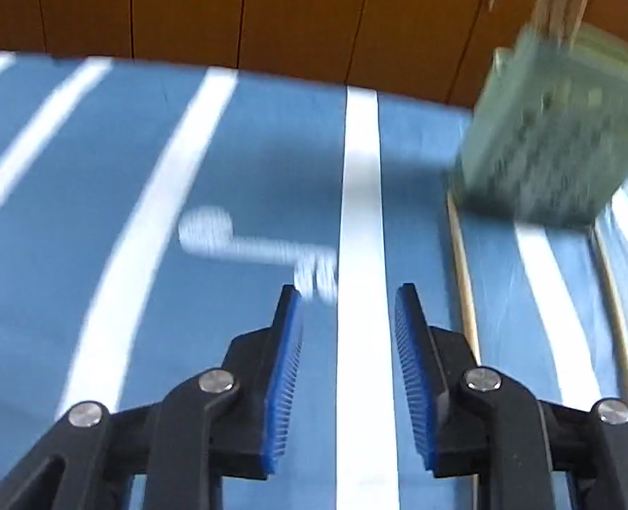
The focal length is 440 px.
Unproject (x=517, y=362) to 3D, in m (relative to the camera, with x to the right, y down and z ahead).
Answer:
(0.114, 0.065, 0.228)

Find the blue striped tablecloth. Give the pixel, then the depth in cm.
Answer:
(30, 226), 23.6 cm

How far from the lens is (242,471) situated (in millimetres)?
70

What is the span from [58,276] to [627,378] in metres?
0.347

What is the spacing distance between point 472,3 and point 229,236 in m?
1.305

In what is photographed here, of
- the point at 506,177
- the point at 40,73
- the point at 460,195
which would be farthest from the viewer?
the point at 40,73

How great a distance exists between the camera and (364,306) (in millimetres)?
242

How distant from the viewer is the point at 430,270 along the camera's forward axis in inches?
10.43

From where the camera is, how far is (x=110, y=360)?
197 millimetres

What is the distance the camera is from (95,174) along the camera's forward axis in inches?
10.73

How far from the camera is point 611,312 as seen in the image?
0.839ft

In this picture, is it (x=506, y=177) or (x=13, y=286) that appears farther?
(x=506, y=177)

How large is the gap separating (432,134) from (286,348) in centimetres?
31.2

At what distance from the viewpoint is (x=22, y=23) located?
1.154 m

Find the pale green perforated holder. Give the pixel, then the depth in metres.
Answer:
(561, 125), 0.235 metres

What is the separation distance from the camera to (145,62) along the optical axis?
1.324m

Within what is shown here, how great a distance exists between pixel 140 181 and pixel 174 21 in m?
1.208

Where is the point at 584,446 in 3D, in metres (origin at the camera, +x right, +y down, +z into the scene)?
(0.049, 0.039, 0.066)

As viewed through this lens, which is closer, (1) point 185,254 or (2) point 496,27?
(1) point 185,254
